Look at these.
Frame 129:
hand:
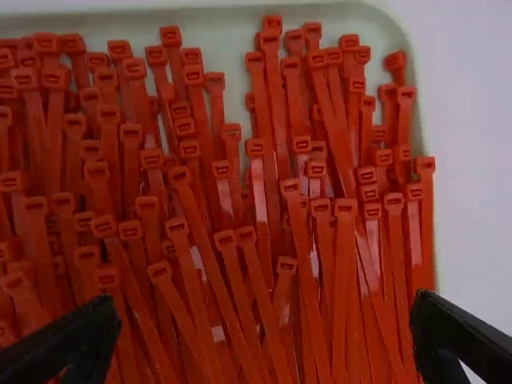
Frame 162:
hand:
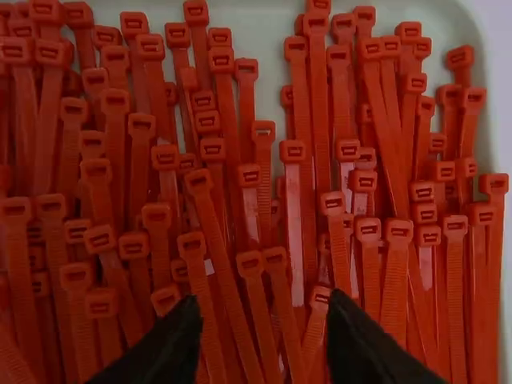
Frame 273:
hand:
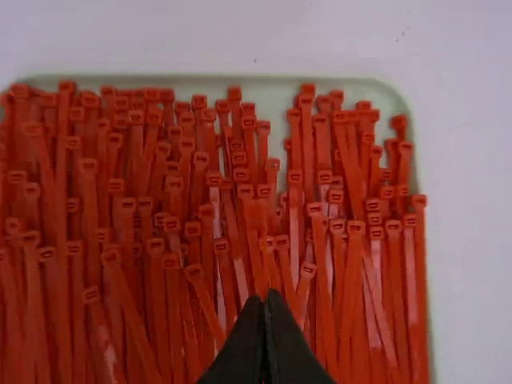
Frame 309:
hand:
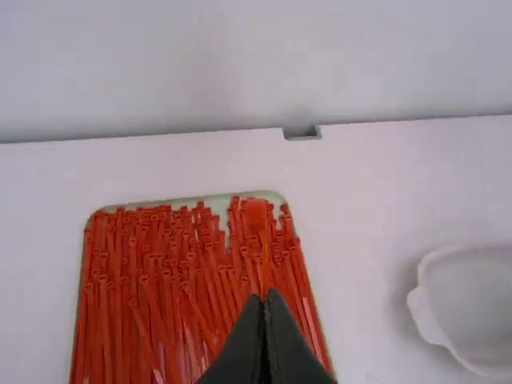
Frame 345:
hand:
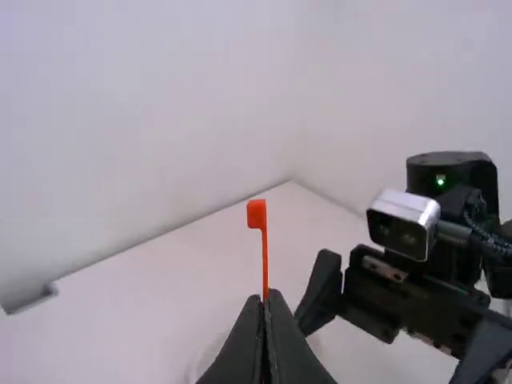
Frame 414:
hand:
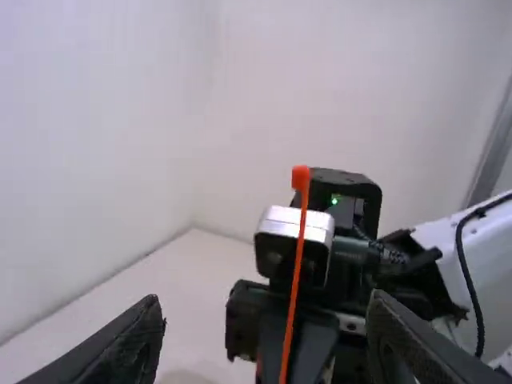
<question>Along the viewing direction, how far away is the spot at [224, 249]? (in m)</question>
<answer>0.982</answer>
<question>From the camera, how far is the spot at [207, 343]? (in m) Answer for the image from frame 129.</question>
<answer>0.140</answer>
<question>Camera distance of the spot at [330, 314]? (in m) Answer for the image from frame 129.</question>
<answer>0.152</answer>
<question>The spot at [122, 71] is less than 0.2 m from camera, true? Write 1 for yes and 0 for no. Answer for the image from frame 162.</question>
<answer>1</answer>
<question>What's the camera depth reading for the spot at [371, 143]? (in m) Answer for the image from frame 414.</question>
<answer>0.858</answer>
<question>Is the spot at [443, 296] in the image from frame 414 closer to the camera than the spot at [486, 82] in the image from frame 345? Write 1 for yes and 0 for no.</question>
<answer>1</answer>
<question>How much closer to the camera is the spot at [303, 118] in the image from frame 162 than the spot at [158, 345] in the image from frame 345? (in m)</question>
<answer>0.324</answer>
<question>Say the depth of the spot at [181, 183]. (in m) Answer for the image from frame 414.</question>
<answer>0.957</answer>
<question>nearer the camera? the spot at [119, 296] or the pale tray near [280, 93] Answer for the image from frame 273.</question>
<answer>spot at [119, 296]</answer>
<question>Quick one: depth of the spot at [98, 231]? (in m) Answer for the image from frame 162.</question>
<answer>0.101</answer>
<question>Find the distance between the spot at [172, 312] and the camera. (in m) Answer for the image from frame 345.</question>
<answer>0.500</answer>
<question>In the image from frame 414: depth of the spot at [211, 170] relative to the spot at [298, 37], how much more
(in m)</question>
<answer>0.181</answer>
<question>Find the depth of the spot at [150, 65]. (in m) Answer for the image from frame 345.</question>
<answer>0.494</answer>
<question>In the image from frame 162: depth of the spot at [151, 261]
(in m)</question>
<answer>0.107</answer>
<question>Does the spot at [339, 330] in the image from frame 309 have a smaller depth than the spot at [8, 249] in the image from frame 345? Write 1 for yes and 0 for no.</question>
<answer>1</answer>
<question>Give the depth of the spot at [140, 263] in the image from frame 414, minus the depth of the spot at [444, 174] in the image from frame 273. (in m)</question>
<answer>0.592</answer>
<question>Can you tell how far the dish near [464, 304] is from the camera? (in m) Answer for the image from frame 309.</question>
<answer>0.394</answer>
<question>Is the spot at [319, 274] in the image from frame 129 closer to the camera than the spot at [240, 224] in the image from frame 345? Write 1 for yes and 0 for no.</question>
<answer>1</answer>
